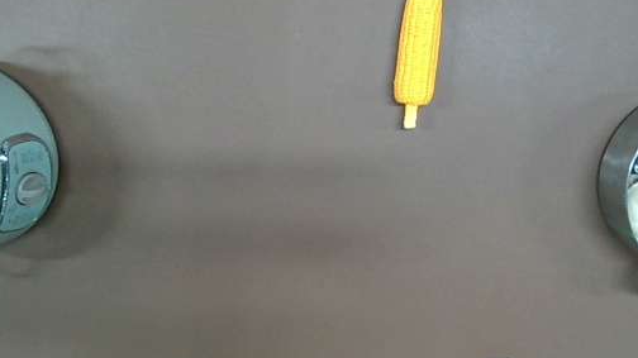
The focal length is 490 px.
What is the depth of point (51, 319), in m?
0.71
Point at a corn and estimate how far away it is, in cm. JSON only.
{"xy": [418, 51], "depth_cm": 57.9}
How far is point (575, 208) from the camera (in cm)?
64.7
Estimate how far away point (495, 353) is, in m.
0.69
